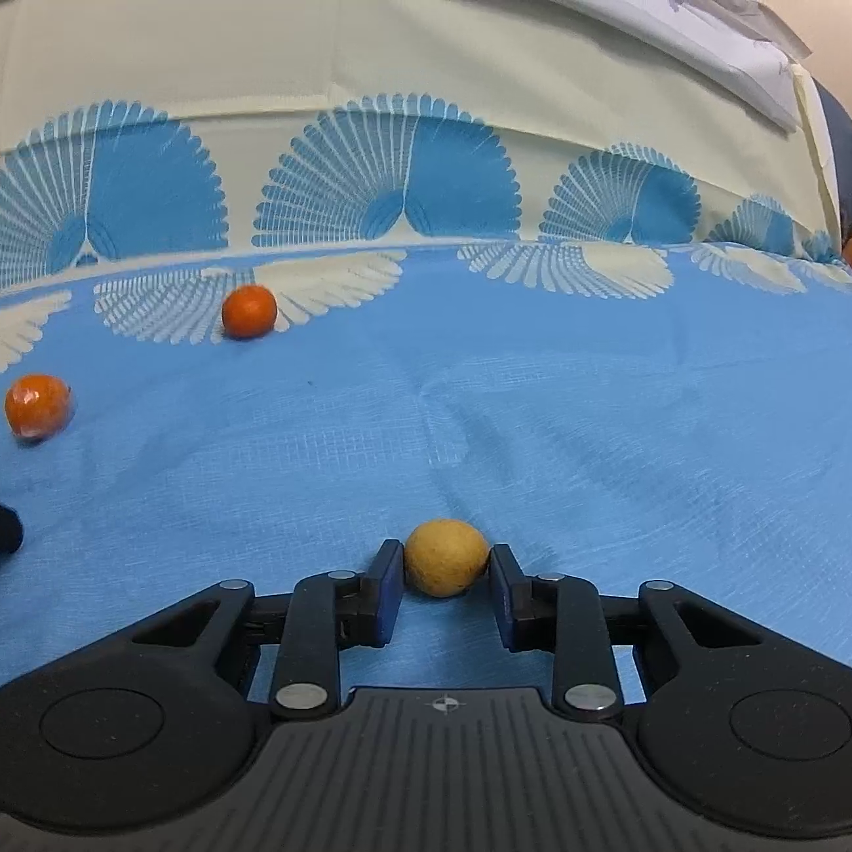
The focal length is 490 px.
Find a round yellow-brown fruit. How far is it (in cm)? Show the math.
Location: (445, 558)
Endpoints: (447, 518), (447, 598)
Span in the image = 598 - 518 = 80 px
Physical span ≈ 2.3 cm
Distance from the camera = focal length * physical span / span in the image = 490 * 2.3 / 80 = 14.1 cm
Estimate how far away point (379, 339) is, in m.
0.29
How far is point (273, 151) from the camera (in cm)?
36.0
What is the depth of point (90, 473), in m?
0.18
